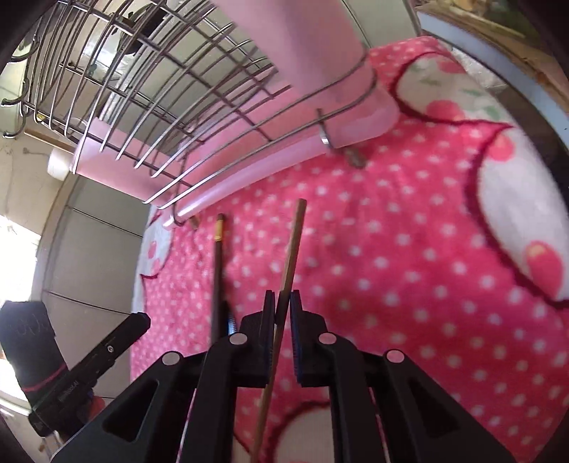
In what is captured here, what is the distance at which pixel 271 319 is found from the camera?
9.7cm

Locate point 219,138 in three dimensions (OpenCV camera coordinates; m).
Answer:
(-0.063, -0.103, 0.195)

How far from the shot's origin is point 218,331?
0.16 metres

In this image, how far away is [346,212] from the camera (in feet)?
0.45

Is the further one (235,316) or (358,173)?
(235,316)

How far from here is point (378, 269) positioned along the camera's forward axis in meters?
0.11

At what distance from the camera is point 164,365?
0.06 m

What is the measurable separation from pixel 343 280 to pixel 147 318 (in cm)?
17.7

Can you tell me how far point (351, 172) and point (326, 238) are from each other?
52mm

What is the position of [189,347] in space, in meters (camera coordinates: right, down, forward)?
(-0.092, 0.104, 0.185)

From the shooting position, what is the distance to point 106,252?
0.68m

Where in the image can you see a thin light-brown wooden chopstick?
[292,245]

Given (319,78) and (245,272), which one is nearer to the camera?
(319,78)

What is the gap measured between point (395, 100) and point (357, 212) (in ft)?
0.35

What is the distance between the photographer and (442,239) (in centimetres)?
9.5

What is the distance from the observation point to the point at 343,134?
0.12m

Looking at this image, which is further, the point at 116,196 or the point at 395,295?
the point at 116,196

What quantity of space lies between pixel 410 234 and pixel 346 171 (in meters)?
0.07
